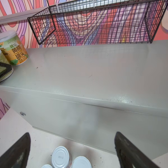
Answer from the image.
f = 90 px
[request] In the image, to point at the yellow-labelled can @ column 15, row 53, up or down for the end effector?
[reply] up
[request] Checking alignment with the yellow-labelled can @ column 15, row 53: does the arm go left or right?
[reply] left
[request] how far do the fingers have to go forward to get to the yellow-labelled can @ column 15, row 53
[reply] 25.8 cm
